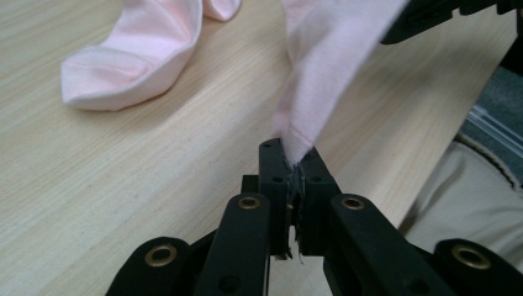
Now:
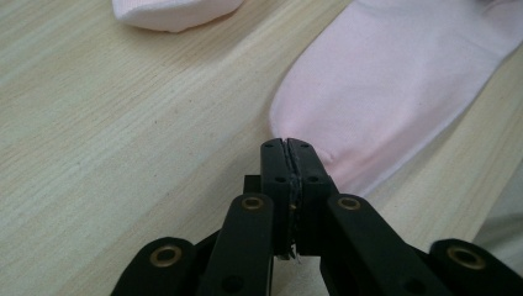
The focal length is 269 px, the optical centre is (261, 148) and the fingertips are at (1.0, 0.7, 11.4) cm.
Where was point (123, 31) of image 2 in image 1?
[71, 112]
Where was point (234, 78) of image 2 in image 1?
[161, 146]
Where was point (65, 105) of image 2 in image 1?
[13, 174]
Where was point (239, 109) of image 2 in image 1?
[163, 172]
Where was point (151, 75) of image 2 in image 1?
[90, 146]
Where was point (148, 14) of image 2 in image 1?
[88, 100]
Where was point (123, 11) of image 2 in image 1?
[69, 98]
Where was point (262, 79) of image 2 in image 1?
[184, 147]
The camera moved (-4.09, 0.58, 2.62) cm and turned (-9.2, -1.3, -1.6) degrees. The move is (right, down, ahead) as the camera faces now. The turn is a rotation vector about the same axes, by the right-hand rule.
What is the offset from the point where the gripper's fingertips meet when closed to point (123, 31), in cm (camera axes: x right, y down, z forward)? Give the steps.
In image 1: (71, 112)
Lens distortion: small
Without the rotation = (71, 112) rotated by (9.2, 1.3, 1.6) degrees = (75, 62)
Shift in x = 75 - 123 = -48 px
Pixels from centre = 75 - 261 = -186 px
Depth = (focal length * move right - pixels from centre * move ahead) / shift = (269 * (-4.09) - (-186) * 2.62) / (-48) = (-1100.21 - (-487.32)) / (-48) = -612.89 / (-48) = 12.8 cm
Right of the camera = (x - centre x) * depth / focal length = (123 - 261) * 12.8 / 269 = -6.6 cm
Down from the camera = (y - centre y) * depth / focal length = (31 - 148) * 12.8 / 269 = -5.6 cm
Offset = (right, down, depth) - fingertips = (-6.6, -5.6, 12.8) - (1.0, 0.7, 11.4) = (-7.6, -6.3, 1.4) cm
Between the fingers? no
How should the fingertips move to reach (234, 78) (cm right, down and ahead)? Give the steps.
In image 1: (161, 146)
Lens distortion: small
Without the rotation = (161, 146) rotated by (9.2, 1.3, 1.6) degrees = (167, 100)
Shift in x = 167 - 234 = -67 px
Pixels from centre = 167 - 261 = -94 px
Depth = (focal length * move right - pixels from centre * move ahead) / shift = (269 * (-4.09) - (-94) * 2.62) / (-67) = (-1100.21 - (-246.28)) / (-67) = -853.93 / (-67) = 12.7 cm
Right of the camera = (x - centre x) * depth / focal length = (234 - 261) * 12.7 / 269 = -1.3 cm
Down from the camera = (y - centre y) * depth / focal length = (78 - 148) * 12.7 / 269 = -3.3 cm
Offset = (right, down, depth) - fingertips = (-1.3, -3.3, 12.7) - (1.0, 0.7, 11.4) = (-2.3, -4.0, 1.3) cm
Between the fingers? no
